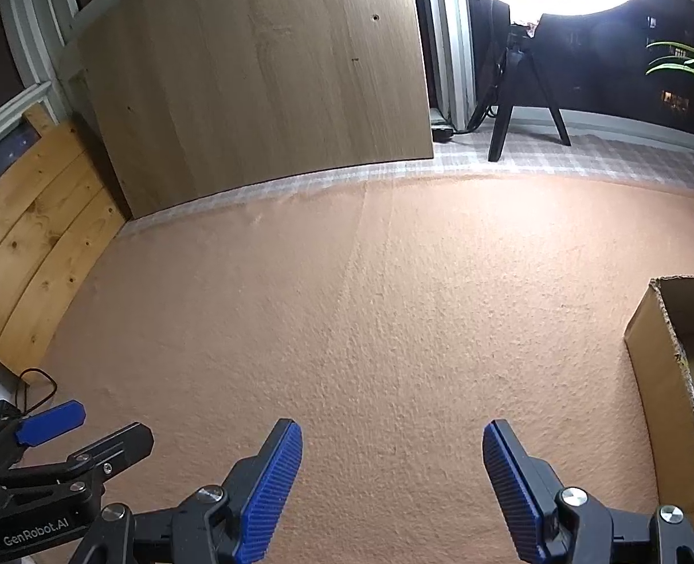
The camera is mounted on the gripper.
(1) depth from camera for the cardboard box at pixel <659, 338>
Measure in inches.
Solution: 6in
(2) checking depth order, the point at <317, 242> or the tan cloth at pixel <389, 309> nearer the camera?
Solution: the tan cloth at pixel <389, 309>
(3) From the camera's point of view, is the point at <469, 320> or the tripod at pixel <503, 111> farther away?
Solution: the tripod at pixel <503, 111>
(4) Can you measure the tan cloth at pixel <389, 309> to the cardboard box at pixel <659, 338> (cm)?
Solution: 21cm
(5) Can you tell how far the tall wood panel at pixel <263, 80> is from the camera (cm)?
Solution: 43cm
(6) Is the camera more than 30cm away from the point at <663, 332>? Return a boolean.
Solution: false
